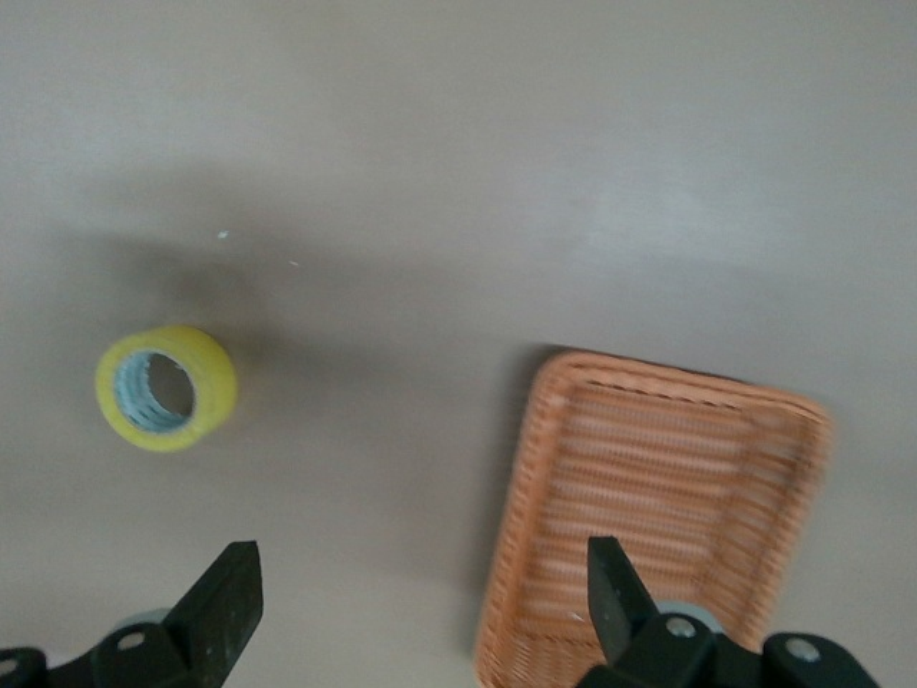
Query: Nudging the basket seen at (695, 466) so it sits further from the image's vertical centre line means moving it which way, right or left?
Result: right
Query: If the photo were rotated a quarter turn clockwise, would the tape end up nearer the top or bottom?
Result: top
